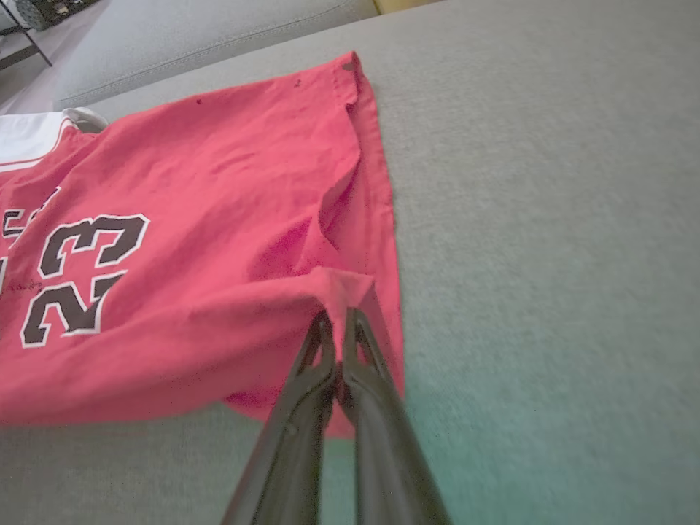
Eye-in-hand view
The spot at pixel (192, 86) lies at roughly 35 cm from the camera.
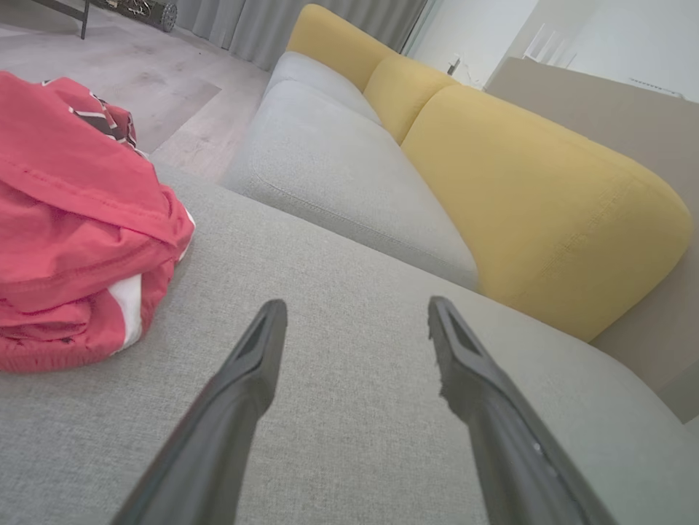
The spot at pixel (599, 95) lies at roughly 114 cm from the camera.
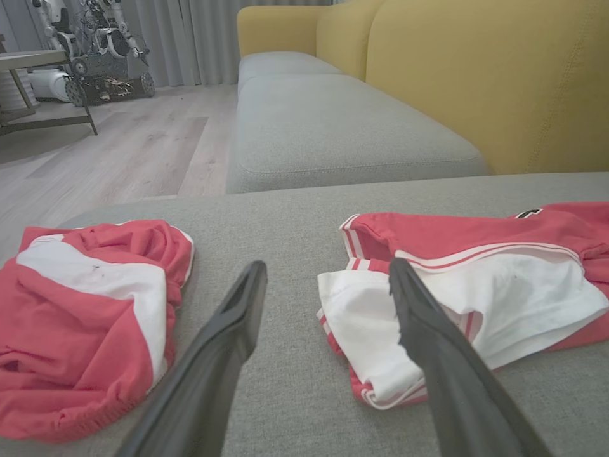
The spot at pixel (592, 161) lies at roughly 60 cm from the camera.
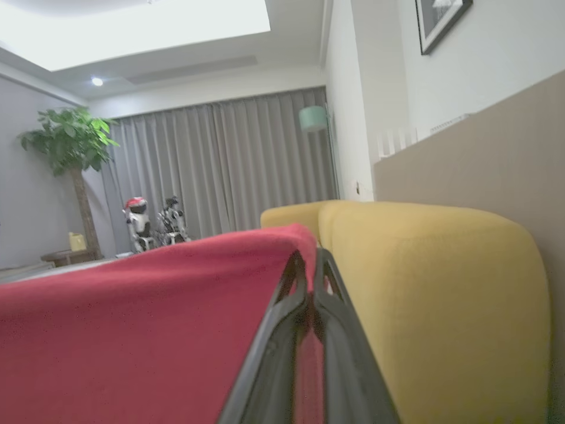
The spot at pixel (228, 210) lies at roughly 392 cm from the camera.
